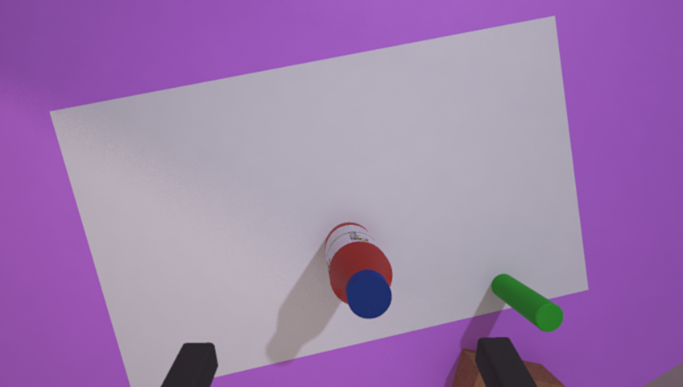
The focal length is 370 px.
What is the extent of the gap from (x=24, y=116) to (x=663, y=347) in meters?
0.71

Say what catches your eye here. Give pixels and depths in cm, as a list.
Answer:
- bottle (358, 270): 26.3 cm
- cylinder (527, 302): 33.7 cm

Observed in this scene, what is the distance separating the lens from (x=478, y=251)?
1.302ft

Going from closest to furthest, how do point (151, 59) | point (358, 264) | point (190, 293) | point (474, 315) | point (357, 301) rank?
point (357, 301) < point (358, 264) < point (151, 59) < point (190, 293) < point (474, 315)

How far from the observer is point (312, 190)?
0.38 m

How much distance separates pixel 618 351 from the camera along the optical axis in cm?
42.4

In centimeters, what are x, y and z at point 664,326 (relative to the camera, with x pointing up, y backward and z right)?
(-15.2, -42.5, 36.9)

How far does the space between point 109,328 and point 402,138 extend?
35.1cm

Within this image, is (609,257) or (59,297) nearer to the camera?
(59,297)

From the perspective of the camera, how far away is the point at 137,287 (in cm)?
37.2

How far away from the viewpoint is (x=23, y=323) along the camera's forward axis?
0.37m

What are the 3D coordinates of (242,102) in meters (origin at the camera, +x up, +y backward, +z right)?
(0.088, -0.361, -0.095)

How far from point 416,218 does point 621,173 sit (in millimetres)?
228

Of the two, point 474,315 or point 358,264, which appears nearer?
point 358,264

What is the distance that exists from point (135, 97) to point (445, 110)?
0.987ft

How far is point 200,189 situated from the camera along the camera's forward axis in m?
0.37

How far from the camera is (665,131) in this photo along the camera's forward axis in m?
0.40

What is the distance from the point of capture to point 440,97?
37.5cm
